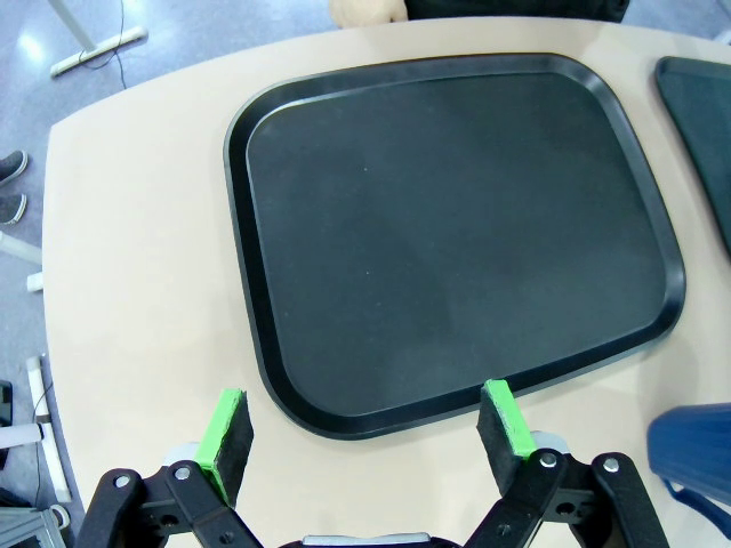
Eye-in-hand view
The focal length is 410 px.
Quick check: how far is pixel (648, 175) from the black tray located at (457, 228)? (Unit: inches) 7.5
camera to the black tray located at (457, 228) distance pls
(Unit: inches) 11.3
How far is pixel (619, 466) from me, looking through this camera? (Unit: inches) 3.4
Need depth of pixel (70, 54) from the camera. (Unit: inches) 52.7
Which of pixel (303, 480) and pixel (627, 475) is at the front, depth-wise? pixel (627, 475)
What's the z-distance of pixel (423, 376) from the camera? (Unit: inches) 10.6
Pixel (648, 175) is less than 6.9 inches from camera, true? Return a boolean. False
